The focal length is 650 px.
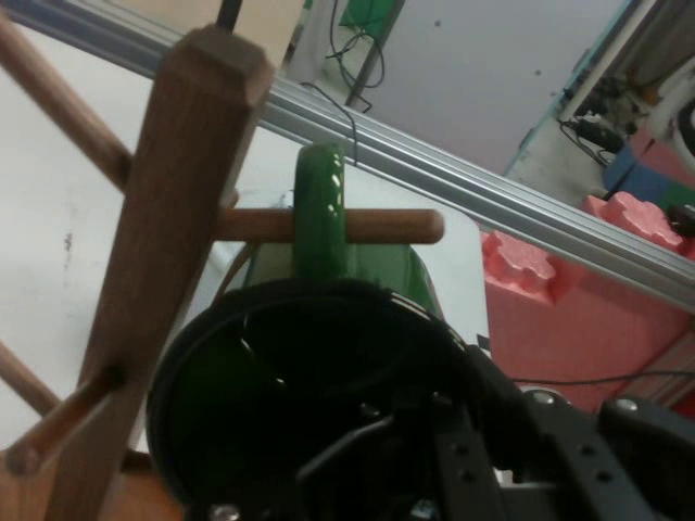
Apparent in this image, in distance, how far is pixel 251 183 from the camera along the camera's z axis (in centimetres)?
68.8

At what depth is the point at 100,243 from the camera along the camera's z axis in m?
0.549

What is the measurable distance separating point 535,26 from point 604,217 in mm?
385

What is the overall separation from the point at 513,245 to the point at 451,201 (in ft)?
0.942

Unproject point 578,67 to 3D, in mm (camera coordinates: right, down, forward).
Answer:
(399, -334, 1150)

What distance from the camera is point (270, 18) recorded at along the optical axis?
1.003 meters

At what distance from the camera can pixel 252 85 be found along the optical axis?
0.161 m

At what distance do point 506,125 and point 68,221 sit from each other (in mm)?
889

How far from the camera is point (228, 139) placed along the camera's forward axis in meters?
0.169

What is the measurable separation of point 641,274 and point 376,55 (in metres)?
0.605

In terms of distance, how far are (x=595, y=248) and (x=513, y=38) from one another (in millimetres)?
384

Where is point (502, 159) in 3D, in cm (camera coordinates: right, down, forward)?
(29.9, -19.6, 127.9)

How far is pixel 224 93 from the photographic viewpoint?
0.160 m

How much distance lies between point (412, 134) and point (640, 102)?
12.159 ft

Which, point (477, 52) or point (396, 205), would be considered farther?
point (477, 52)

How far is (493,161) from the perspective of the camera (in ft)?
4.203

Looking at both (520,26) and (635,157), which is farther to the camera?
(635,157)

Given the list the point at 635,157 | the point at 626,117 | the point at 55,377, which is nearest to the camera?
the point at 55,377

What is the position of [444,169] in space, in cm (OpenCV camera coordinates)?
(15.0, -14.0, 102.1)

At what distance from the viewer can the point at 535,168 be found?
9.312ft

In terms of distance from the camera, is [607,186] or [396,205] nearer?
[396,205]

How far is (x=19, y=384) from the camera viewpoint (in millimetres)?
247

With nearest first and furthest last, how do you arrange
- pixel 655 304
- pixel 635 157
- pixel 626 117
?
pixel 655 304 → pixel 635 157 → pixel 626 117
